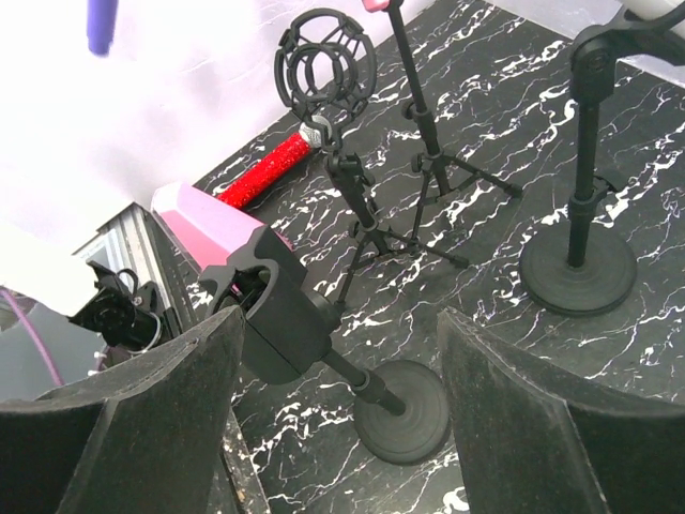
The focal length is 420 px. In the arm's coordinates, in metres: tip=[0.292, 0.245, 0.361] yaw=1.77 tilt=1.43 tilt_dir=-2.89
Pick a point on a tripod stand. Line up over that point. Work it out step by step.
Tripod stand: pixel (431, 163)
Where the gripper would land: (463, 450)
Gap right in the picture ≈ 0.019 m (as if seen from straight overhead; perspective puts the point's pixel left of the landing spot)
Gap up in the picture ≈ 0.293 m
Picture right, in the arm's axes = (cos(yaw), sin(yaw)) = (cos(1.77), sin(1.77)) = (-0.198, 0.980)
Picture up, in the arm's axes = (-sin(yaw), cos(yaw)) = (-0.980, -0.198)
Move = gap right × picture right + gap up × picture up = 0.019 × (-0.198, 0.980) + 0.293 × (-0.980, -0.198) = (-0.291, -0.039) m
New position = tip + move = (0.292, 0.245) + (-0.291, -0.039) = (0.001, 0.206) m
Distance to move = √((-0.291)² + (-0.039)²) = 0.294 m
Lined up to begin with (within 0.02 m)? 0.294 ≥ 0.02, so no
